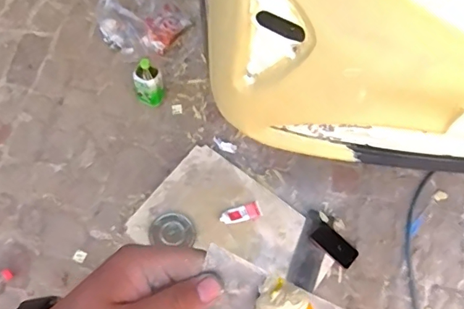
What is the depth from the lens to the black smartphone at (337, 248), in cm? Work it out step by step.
Edge pixels: (315, 227), (353, 262)
Real size across the view: about 16.2 cm
Size in pixels = sqrt((353 - 315)^2 + (262 - 227)^2) = 52 px
Focal length: about 480 px
Distance from the camera = focal length * real size / size in pixels = 480 * 16.2 / 52 = 149.5 cm
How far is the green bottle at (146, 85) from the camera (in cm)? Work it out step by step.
Edge pixels: (143, 58), (153, 107)
Real size across the view: about 16.6 cm
Size in pixels = sqrt((153 - 143)^2 + (107 - 58)^2) = 50 px
Distance from the camera = focal length * real size / size in pixels = 480 * 16.6 / 50 = 159.4 cm
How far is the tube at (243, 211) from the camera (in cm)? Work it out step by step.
Edge pixels: (219, 220), (260, 208)
Real size across the view: about 13.6 cm
Size in pixels = sqrt((260 - 219)^2 + (220 - 208)^2) = 43 px
Distance from the camera = focal length * real size / size in pixels = 480 * 13.6 / 43 = 151.8 cm
